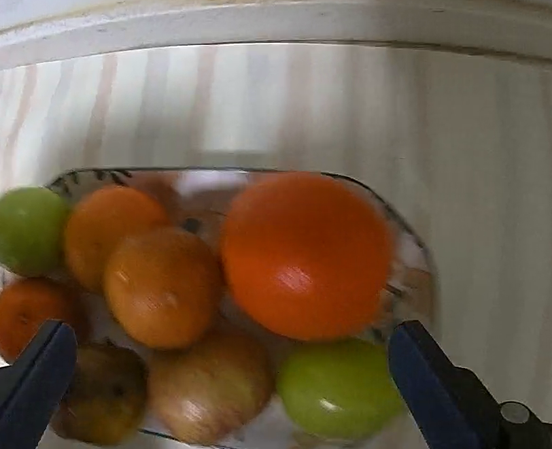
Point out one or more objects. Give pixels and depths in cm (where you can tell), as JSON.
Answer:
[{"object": "glass plate", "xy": [421, 264]}, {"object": "dark brown fruit", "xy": [105, 393], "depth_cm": 17.1}, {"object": "yellowish apple", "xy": [211, 386], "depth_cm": 17.3}]

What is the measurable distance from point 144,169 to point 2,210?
0.087 m

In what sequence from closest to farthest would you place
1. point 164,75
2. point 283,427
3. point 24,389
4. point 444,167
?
point 24,389 < point 283,427 < point 444,167 < point 164,75

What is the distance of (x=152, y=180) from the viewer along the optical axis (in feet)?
0.765

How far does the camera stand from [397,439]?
22.0cm

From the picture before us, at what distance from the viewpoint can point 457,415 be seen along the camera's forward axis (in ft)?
0.247

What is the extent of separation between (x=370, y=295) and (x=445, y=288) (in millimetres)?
84

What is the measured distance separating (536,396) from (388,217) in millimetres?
154

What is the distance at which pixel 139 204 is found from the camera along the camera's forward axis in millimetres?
208

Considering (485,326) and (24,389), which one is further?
(485,326)

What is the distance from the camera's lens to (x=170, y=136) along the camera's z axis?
0.262 meters

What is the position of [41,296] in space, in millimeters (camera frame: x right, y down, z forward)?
(-133, 42, 211)

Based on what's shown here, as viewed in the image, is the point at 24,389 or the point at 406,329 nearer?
the point at 24,389

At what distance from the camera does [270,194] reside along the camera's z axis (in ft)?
0.583

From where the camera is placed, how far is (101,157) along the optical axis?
0.878ft

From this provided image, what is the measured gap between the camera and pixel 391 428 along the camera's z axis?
22.1 cm

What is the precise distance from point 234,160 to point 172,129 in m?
0.049

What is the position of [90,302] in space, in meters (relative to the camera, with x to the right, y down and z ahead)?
(-0.114, 0.049, 0.239)
